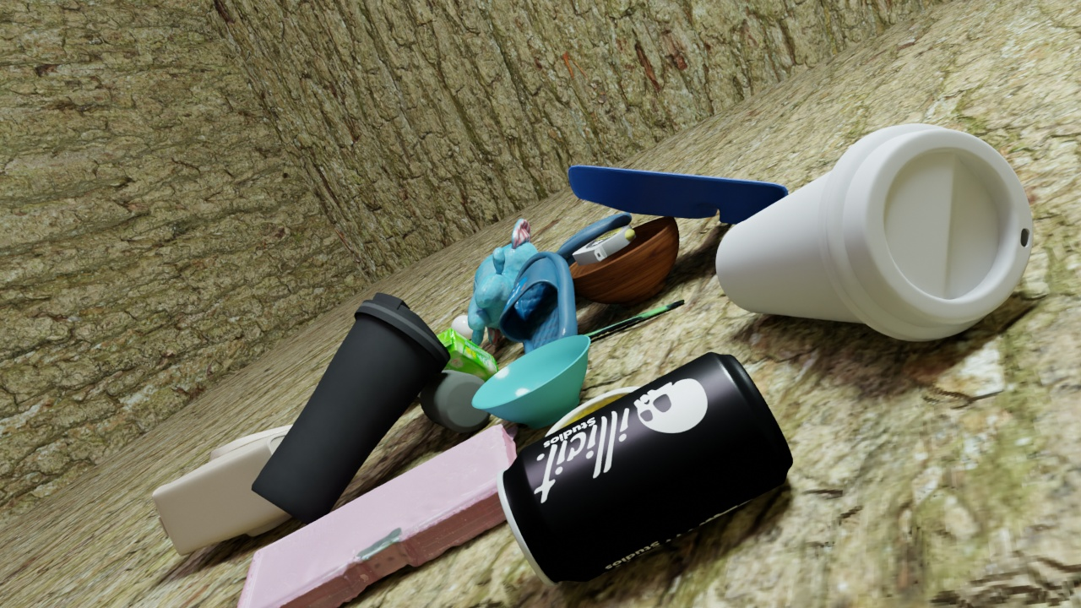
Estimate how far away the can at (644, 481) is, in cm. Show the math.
Opposite edges: (514, 534), (768, 405)
Real span parallel to the image plane ≈ 15.7 cm
Span in pixels = √((768 - 514)² + (534 - 405)²) = 285 px
Focal length ≈ 770 px
Distance = focal length × real span / span in pixels = 770 × 15.7 / 285 = 42.4 cm
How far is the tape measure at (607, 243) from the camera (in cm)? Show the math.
Opposite edges: (575, 262), (635, 232)
Real span parallel to the image plane ≈ 7.7 cm
Span in pixels = √((635 - 575)² + (262 - 232)²) = 67 px
Distance = focal length × real span / span in pixels = 770 × 7.7 / 67 = 88.5 cm
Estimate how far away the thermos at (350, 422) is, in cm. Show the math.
Opposite edges: (416, 313), (284, 511)
Real span parallel to the image plane ≈ 23.2 cm
Span in pixels = √((416 - 284)² + (511 - 313)²) = 238 px
Distance = focal length × real span / span in pixels = 770 × 23.2 / 238 = 75.1 cm
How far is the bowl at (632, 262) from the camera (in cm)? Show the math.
Opposite edges: (575, 293), (678, 232)
Real span parallel to the image plane ≈ 14.1 cm
Span in pixels = √((678 - 575)² + (293 - 232)²) = 120 px
Distance = focal length × real span / span in pixels = 770 × 14.1 / 120 = 90.5 cm
